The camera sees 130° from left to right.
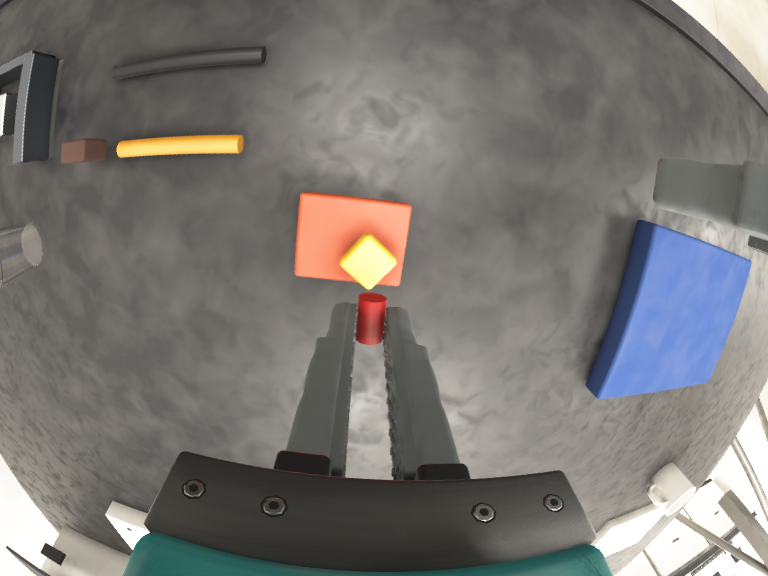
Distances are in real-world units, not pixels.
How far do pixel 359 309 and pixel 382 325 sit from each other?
14 mm

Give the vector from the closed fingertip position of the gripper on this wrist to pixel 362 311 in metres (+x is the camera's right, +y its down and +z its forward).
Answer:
(-0.003, -0.005, -0.009)

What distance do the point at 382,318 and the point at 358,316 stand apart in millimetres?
11

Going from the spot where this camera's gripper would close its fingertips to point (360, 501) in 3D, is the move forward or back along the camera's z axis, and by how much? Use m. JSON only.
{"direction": "back", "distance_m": 0.116}

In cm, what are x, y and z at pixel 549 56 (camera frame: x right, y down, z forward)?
(15.8, -22.1, 24.4)

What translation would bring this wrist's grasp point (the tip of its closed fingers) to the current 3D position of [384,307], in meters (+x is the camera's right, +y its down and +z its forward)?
(0.007, -0.007, -0.007)

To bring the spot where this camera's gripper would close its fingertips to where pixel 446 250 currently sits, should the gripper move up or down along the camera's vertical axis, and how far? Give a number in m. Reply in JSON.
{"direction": "up", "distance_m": 0.050}

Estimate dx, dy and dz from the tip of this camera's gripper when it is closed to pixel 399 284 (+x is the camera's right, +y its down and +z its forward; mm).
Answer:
(21, -19, 143)

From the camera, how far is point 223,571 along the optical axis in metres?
0.03

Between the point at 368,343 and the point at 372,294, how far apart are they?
2.4 centimetres

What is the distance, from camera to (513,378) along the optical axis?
35.9cm

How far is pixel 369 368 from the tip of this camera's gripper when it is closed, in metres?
0.18

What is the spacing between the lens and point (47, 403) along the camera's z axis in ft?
1.09

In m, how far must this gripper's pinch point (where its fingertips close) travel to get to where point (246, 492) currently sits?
0.12

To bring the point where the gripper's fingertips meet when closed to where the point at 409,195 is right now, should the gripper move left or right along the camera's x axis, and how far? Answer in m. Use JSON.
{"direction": "right", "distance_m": 0.029}

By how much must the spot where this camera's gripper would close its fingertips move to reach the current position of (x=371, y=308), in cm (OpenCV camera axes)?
(0.1, -0.7, -1.1)

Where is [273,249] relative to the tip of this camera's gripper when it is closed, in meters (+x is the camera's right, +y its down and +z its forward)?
(-0.092, -0.050, 0.123)

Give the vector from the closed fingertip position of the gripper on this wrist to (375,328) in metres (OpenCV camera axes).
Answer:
(0.003, 0.003, -0.007)

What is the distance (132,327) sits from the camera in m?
0.30

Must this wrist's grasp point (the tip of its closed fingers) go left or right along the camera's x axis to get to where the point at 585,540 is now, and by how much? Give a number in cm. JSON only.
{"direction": "right", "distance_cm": 4.3}
